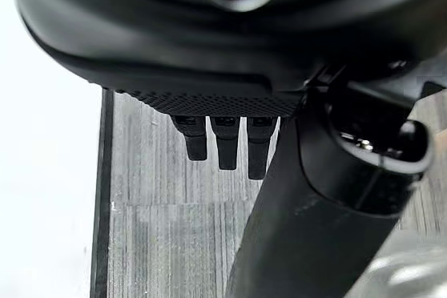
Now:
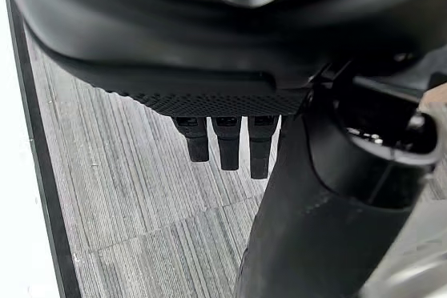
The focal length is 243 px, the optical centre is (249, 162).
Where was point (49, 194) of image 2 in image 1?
[106, 138]
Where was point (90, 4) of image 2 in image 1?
on the gripper
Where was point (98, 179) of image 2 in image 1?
[153, 139]
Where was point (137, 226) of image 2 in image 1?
[178, 194]
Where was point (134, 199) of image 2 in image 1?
[183, 168]
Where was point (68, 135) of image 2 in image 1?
hidden
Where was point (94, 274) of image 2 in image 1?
[127, 227]
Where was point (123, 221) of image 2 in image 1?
[167, 186]
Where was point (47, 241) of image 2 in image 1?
[95, 183]
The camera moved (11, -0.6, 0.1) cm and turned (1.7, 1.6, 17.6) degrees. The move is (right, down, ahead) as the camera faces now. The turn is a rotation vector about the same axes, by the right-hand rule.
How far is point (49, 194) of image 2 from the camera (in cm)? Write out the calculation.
In image 1: (106, 138)
Lens distortion: small
With the camera's turn undone = (106, 138) rotated by (-1.7, -1.6, -17.6) degrees = (97, 191)
Shift in x = 97 - 49 = 48 px
Pixels from centre = 97 - 249 = -152 px
Depth = (focal length * move right - pixels from centre * move ahead) / shift = (243 * 11 - (-152) * 0.1) / 48 = (2673 - (-15.2)) / 48 = 2688.2 / 48 = 56.0 cm
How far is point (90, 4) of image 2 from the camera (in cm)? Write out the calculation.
In image 1: it moves with the camera, so can't triangulate
Estimated depth: about 4.3 cm
